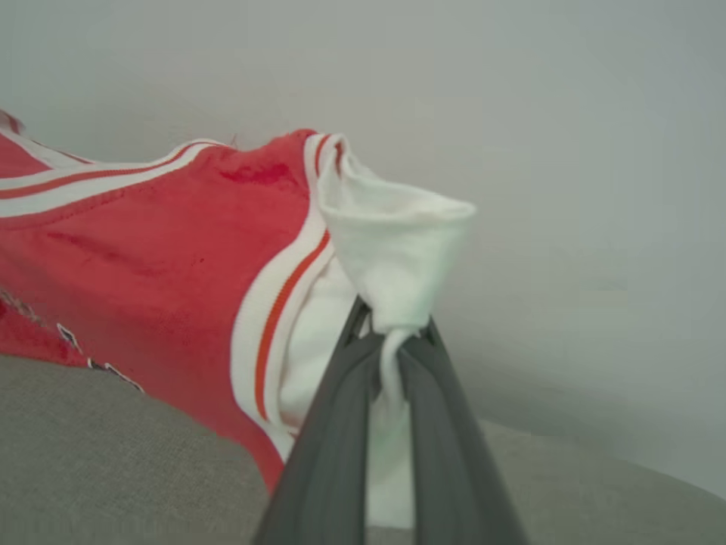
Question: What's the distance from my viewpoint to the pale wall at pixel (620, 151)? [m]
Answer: 0.258 m or so.

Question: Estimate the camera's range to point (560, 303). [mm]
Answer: 359 mm, roughly.

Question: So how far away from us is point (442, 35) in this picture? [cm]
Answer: Estimated at 24.6 cm.

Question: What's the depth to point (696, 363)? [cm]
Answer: It's about 36.0 cm away.

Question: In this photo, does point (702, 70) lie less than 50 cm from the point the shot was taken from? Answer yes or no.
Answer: yes

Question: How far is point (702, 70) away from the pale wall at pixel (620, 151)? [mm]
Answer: It comes to 66 mm.

